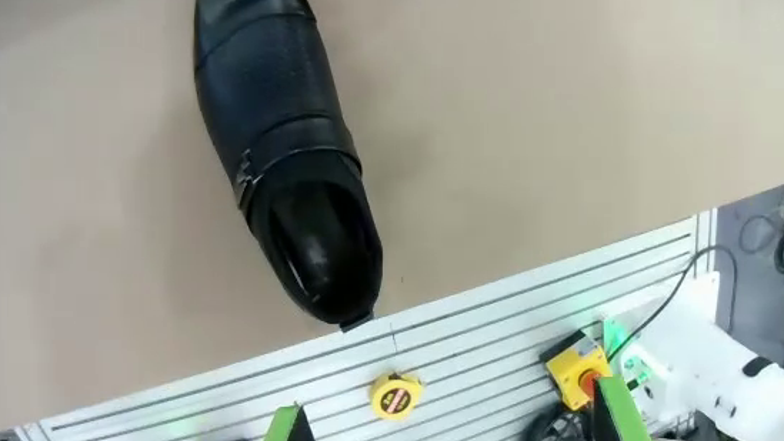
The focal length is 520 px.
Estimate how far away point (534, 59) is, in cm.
40.8
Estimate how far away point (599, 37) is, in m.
0.421
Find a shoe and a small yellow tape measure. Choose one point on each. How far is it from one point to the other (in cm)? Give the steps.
Shoe: pixel (280, 137), depth ≈ 28.5 cm
Small yellow tape measure: pixel (394, 394), depth ≈ 63.1 cm
Offset across the image ≈ 24.3 cm
Depth offset = 63.1 - 28.5 = 34.6 cm
Total distance = √(offset across the image² + depth offset²) = √(24.3² + 34.6²) = 42.3 cm
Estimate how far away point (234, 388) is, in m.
0.568
